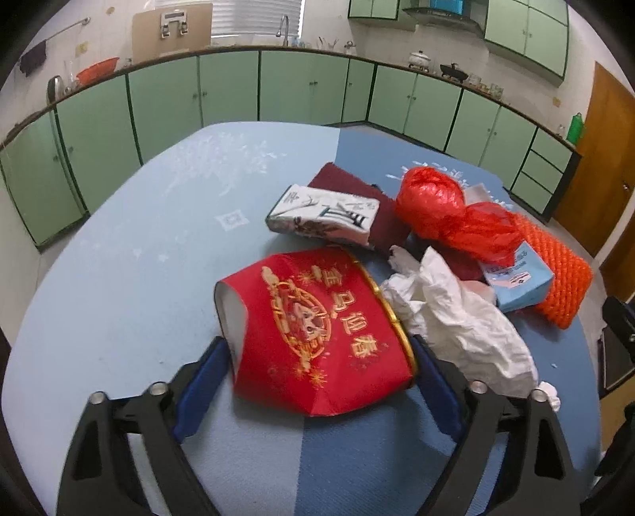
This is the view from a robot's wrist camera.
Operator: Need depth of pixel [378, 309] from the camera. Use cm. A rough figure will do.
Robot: About 12 cm.
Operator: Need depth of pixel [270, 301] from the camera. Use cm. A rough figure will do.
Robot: About 10 cm.
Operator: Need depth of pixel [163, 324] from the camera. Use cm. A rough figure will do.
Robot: About 12 cm.
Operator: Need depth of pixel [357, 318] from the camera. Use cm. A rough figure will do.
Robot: About 11 cm.
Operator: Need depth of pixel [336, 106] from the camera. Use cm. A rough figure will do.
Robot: About 186 cm.
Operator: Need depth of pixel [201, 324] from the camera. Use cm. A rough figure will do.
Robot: About 13 cm.
